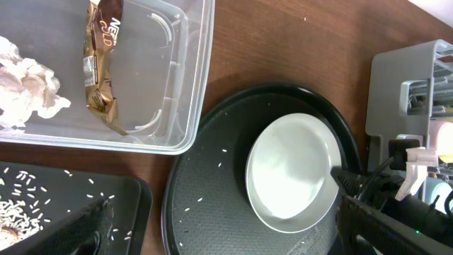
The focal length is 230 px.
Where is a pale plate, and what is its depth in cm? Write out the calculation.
Location: (294, 156)
Endpoints: (285, 232), (300, 114)
Span in pixels = √((300 − 285)² + (232 − 114)²) = 119 px
Physical span ≈ 18.6 cm
Depth = focal length × physical span / span in pixels = 230 × 18.6 / 119 = 35.9 cm
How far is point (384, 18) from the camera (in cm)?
48.9
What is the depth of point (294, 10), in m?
0.39
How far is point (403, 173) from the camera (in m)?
0.36
